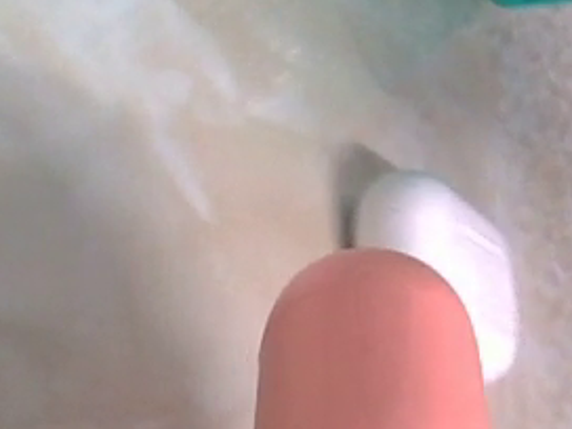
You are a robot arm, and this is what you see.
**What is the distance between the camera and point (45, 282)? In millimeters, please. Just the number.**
109

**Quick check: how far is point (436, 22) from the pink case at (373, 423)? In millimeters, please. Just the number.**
229

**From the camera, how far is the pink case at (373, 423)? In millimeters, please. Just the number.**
63

